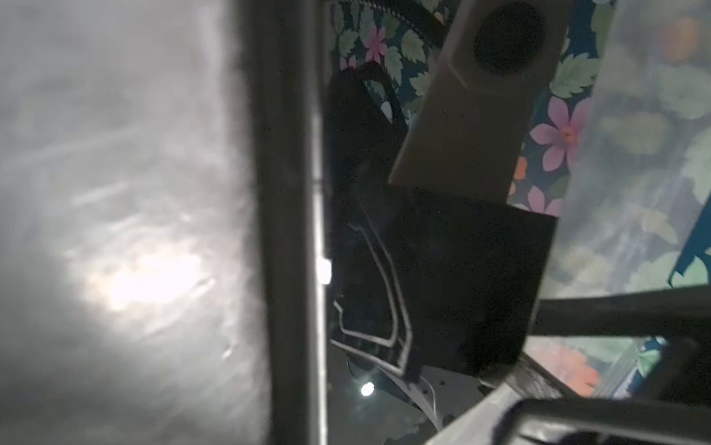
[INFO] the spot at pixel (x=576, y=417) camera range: 9.3 centimetres.
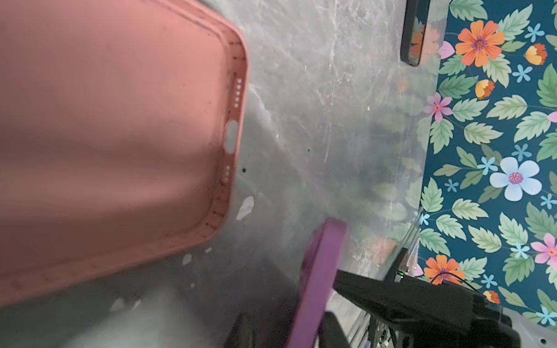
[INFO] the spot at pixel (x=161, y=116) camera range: 9.9 centimetres.
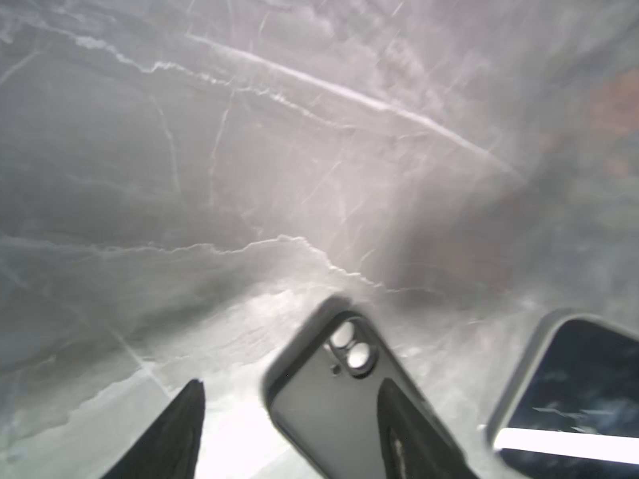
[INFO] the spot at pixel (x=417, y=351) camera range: 19.2 centimetres.
